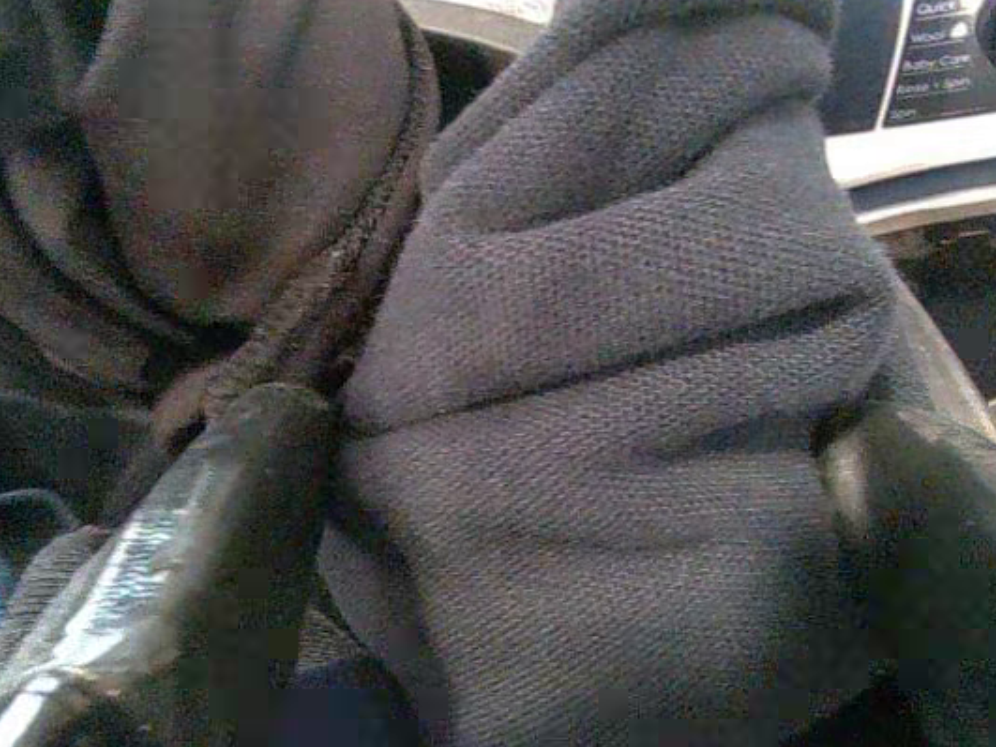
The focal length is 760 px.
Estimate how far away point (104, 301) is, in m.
0.121
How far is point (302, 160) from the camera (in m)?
0.121
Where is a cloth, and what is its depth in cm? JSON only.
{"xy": [580, 547], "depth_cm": 8.4}
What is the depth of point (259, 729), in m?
0.074
